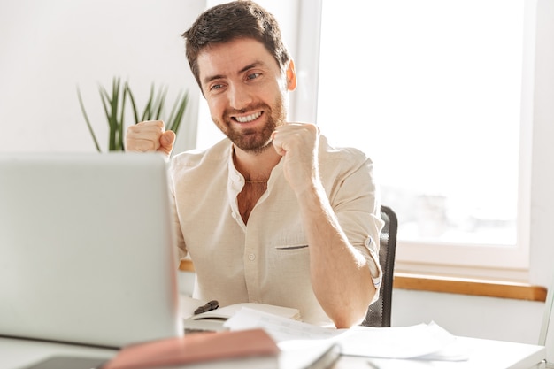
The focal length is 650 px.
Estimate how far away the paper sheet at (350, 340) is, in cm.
106.5
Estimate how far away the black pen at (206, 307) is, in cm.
131.0
